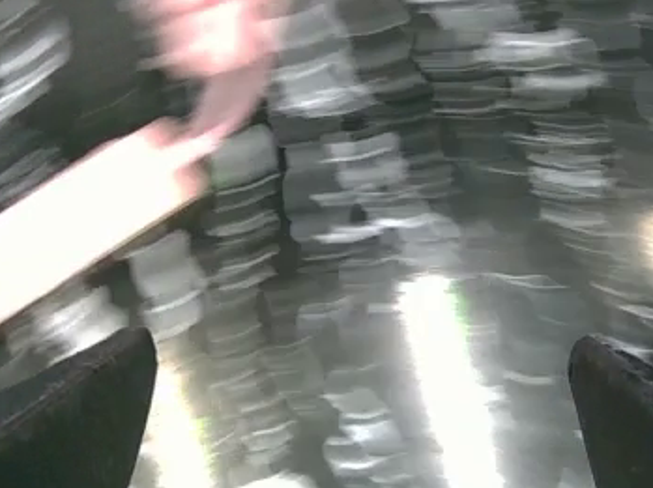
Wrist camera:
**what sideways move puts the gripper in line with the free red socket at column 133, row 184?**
My estimate is 119 mm left.

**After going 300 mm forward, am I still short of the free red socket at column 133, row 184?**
No.

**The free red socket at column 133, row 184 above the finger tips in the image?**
Yes.

